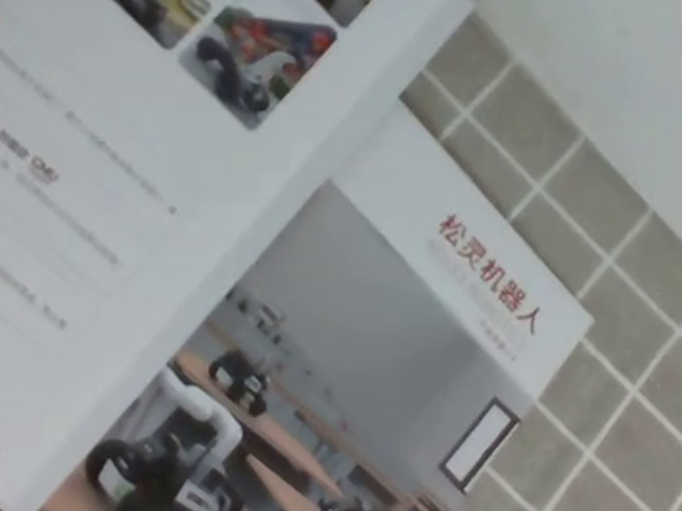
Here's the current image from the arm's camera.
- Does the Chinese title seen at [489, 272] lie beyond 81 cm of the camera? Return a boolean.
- False
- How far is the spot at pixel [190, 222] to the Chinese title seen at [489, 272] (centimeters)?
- 14.1 cm.
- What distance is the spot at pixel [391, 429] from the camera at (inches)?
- 19.0 in.
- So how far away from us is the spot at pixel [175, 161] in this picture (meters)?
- 0.462 m.
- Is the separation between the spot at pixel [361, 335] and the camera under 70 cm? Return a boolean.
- True
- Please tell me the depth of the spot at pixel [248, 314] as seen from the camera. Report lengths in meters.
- 0.468 m.
